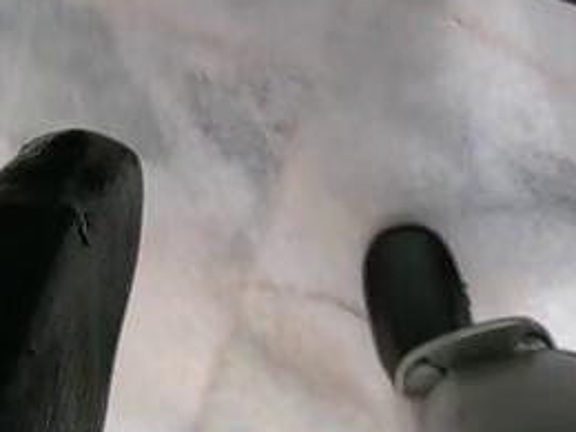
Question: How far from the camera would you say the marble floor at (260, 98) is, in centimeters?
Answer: 63.2

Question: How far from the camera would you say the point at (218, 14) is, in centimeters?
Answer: 62.6

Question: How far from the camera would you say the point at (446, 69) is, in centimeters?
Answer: 62.0

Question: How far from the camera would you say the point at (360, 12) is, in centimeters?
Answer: 61.9

